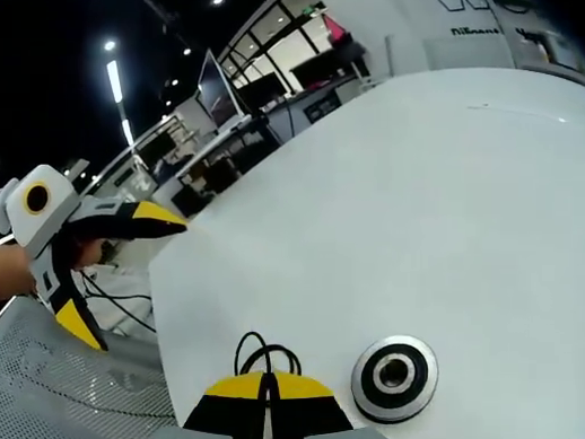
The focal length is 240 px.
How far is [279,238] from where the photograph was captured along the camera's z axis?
258mm

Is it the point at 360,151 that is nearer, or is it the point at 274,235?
the point at 274,235

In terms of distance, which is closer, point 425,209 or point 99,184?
point 425,209

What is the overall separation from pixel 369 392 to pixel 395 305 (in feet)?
0.204

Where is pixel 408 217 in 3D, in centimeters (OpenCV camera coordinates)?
(9.8, -0.5, 18.7)

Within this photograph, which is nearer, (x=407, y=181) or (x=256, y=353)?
(x=256, y=353)

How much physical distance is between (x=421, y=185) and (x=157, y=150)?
115.36 inches

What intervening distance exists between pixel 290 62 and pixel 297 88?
423 millimetres

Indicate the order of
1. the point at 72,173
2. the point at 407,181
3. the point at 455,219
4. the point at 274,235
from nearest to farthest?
the point at 455,219, the point at 407,181, the point at 274,235, the point at 72,173

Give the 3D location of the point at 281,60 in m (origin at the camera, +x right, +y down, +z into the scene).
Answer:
(-0.088, -2.357, 2.953)

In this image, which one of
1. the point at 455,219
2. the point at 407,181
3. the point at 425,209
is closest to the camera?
the point at 455,219

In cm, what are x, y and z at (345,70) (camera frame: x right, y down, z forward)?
(53.8, -146.5, 197.2)

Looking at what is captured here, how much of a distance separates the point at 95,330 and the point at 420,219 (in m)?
0.251

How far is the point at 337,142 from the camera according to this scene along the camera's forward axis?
1.374 ft

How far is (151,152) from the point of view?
2.421 m

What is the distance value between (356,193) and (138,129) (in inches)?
171.69

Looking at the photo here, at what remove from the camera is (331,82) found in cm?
175.2

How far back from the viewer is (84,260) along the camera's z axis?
180 millimetres

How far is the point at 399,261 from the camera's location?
0.157 metres

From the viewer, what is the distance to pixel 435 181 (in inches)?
8.05

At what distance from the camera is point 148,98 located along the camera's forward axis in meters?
2.880

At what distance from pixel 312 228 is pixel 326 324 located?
114mm

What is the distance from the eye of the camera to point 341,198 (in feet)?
0.855
